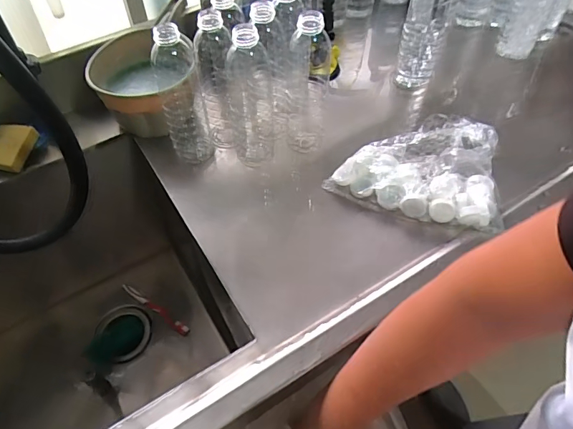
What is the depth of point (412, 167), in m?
0.594
